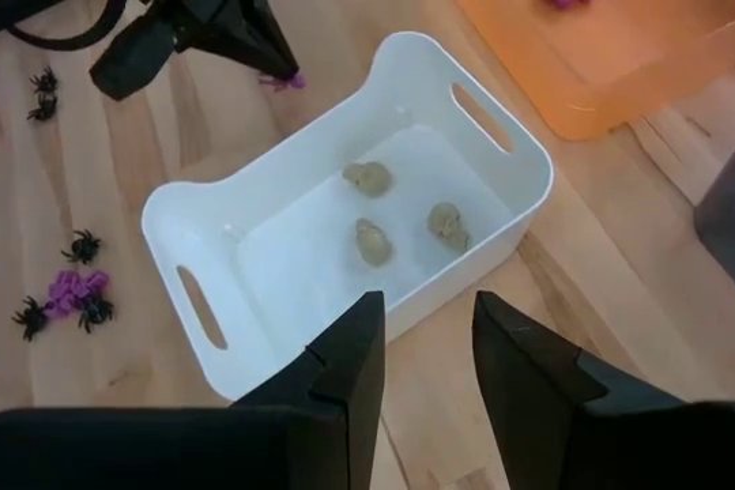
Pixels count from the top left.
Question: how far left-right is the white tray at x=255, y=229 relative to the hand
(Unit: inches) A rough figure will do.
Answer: Left: 4 inches

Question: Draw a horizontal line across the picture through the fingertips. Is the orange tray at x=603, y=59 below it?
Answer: No

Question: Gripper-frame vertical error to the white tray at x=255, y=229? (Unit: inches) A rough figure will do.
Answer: Down: 2 inches

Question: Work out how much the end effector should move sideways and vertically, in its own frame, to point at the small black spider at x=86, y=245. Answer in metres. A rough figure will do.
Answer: Left: 0.25 metres / down: 0.07 metres

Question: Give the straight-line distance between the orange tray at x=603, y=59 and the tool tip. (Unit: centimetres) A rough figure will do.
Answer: Approximately 30 centimetres

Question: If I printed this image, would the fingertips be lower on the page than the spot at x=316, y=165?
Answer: Yes

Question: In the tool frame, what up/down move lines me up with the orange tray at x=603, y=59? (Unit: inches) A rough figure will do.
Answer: Up: 3 inches

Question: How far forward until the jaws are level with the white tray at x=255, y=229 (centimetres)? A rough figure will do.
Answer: Approximately 20 centimetres

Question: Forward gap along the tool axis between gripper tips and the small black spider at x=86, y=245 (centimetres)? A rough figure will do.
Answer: Approximately 22 centimetres

